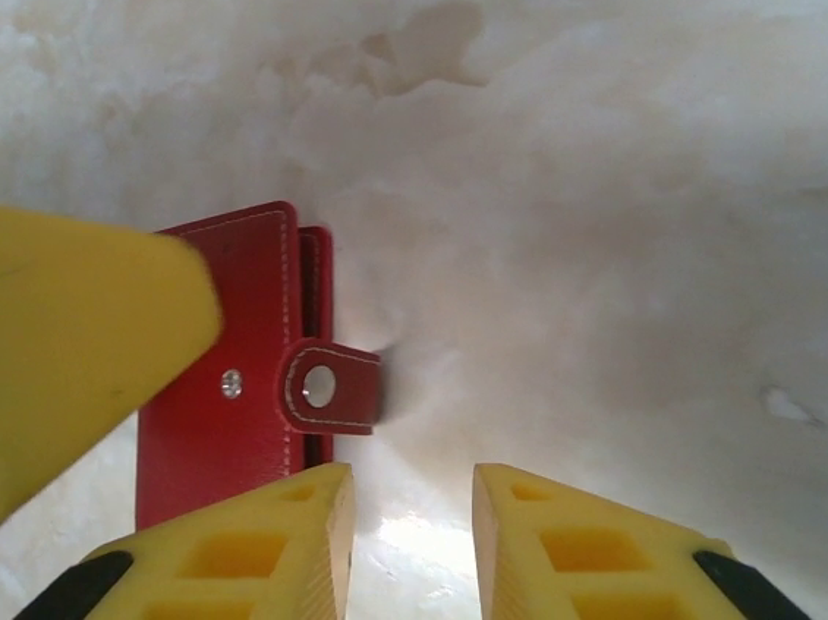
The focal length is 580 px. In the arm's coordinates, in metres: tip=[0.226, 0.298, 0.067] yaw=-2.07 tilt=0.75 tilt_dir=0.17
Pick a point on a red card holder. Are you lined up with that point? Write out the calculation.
Red card holder: at (252, 415)
Going straight down, the gripper lands at: (529, 438)
Gap right in the picture: about -0.073 m
Gap up in the picture: about 0.004 m
Picture right, in the arm's axes = (cos(yaw), sin(yaw)) = (cos(-2.07), sin(-2.07)) = (-0.479, -0.878)
Picture up, in the arm's axes = (-sin(yaw), cos(yaw)) = (0.878, -0.479)
Move = gap right * picture right + gap up * picture up = -0.073 * (-0.479, -0.878) + 0.004 * (0.878, -0.479) = (0.038, 0.062) m
Target = tip + move = (0.226, 0.298) + (0.038, 0.062) = (0.264, 0.360) m
Distance to move = sqrt(0.038^2 + 0.062^2) = 0.073 m
Lined up (within 0.02 m)? 0.073 >= 0.02, so no
